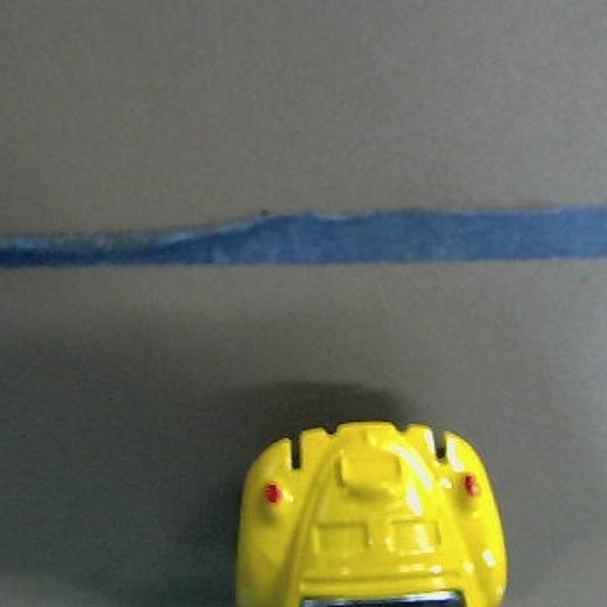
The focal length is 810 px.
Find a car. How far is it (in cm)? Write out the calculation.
Location: (370, 546)
Edge pixels: (239, 538), (503, 538)
Apparent size = 503 − 239 = 264 px
Real size ≈ 4.3 cm
Depth = focal length × real size / apparent size = 810 × 4.3 / 264 = 13.2 cm
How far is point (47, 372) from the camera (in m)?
0.147
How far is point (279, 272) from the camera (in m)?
0.143
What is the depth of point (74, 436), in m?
0.152
